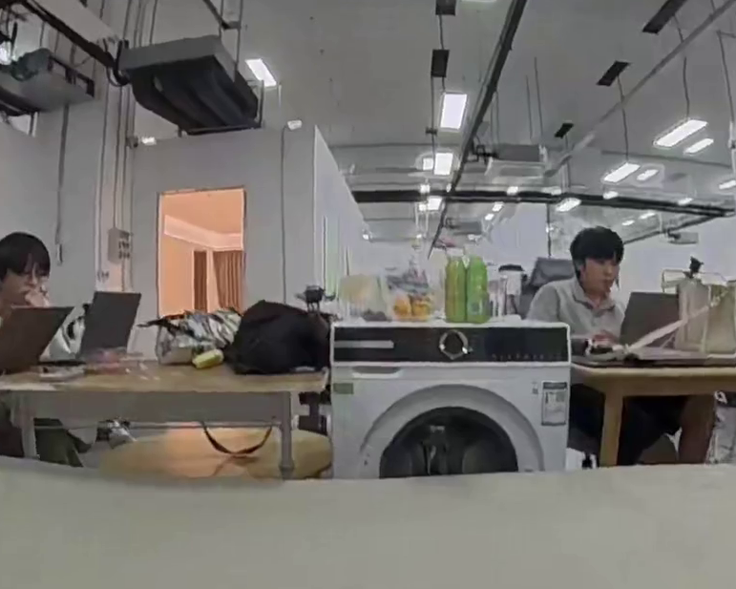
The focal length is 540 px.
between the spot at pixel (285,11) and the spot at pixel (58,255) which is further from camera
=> spot at pixel (285,11)
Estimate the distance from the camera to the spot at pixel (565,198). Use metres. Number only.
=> 7.77
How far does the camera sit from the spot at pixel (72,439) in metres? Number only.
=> 1.51
